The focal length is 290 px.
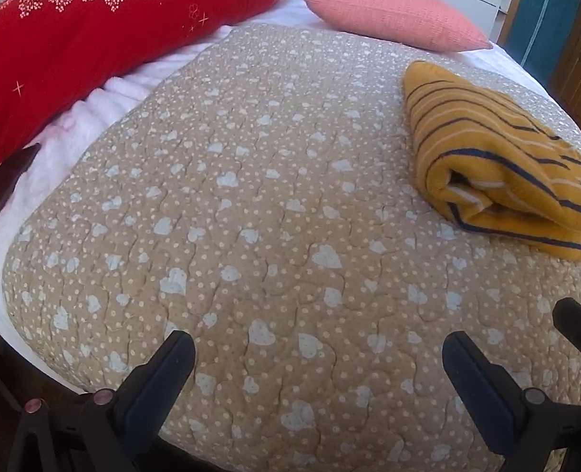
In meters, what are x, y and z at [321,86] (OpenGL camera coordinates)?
(0.036, 0.192, -0.341)

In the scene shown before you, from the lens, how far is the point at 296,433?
0.13 m

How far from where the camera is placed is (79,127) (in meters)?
0.29

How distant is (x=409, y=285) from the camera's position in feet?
0.55

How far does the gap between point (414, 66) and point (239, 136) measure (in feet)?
0.90

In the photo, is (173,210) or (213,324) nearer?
(213,324)

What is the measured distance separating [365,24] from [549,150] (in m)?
0.50

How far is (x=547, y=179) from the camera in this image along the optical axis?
0.16 metres

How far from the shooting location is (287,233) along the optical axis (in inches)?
7.58

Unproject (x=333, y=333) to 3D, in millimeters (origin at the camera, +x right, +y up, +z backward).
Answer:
(23, -52, -152)

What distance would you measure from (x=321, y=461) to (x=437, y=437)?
6.6 cm

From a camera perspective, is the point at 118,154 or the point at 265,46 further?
the point at 265,46

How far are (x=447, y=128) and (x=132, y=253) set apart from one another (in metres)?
0.23

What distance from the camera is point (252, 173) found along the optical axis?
23.0cm

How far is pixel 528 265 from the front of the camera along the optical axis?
178 mm

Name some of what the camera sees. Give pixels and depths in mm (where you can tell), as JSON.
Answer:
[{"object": "dark phone", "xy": [0, 190]}, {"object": "quilt", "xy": [274, 194], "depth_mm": 216}]

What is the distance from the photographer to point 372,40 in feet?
1.58

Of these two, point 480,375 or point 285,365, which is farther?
point 285,365
